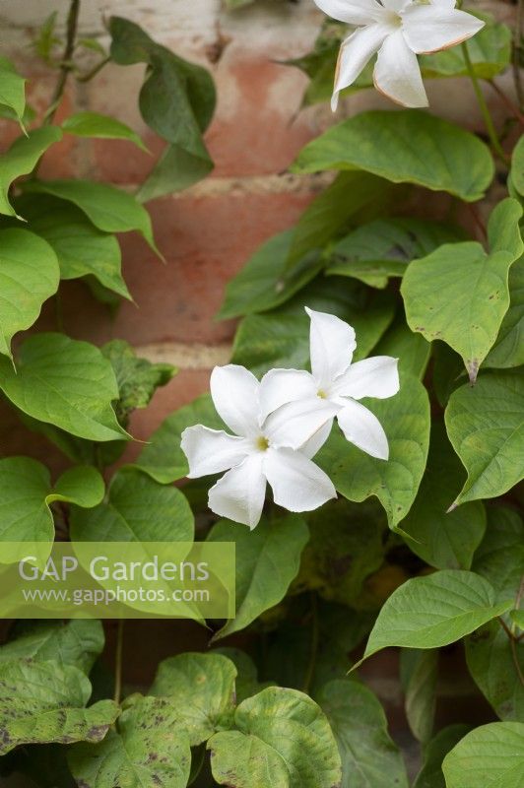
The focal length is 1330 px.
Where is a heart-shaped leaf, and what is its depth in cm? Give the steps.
Pixel: (405, 153)
Edge pixels: (308, 143), (491, 163)
Apparent span = √((491 − 308)² + (163 − 143)²) = 184 px
Actual span ≈ 8.2 cm
Depth = focal length × actual span / apparent span = 1330 × 8.2 / 184 = 59.3 cm
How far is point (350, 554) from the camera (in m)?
0.572
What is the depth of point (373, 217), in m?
0.622
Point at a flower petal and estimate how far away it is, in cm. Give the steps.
Pixel: (357, 56)
Edge pixels: (331, 107), (377, 24)
Apparent span = √((377 − 331)² + (107 − 24)²) = 95 px
Actual span ≈ 3.7 cm
Depth = focal length × actual span / apparent span = 1330 × 3.7 / 95 = 51.8 cm
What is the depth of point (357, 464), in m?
0.519
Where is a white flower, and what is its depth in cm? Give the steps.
Pixel: (258, 451)
Edge pixels: (211, 376), (307, 510)
Apparent span = √((307 − 211)² + (510 − 376)²) = 165 px
Actual span ≈ 6.1 cm
Depth = focal length × actual span / apparent span = 1330 × 6.1 / 165 = 49.2 cm
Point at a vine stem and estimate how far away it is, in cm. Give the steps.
Pixel: (484, 106)
Edge pixels: (462, 43), (505, 164)
Apparent span = √((505 − 462)² + (164 − 43)²) = 128 px
Actual span ≈ 5.7 cm
Depth = focal length × actual span / apparent span = 1330 × 5.7 / 128 = 59.2 cm
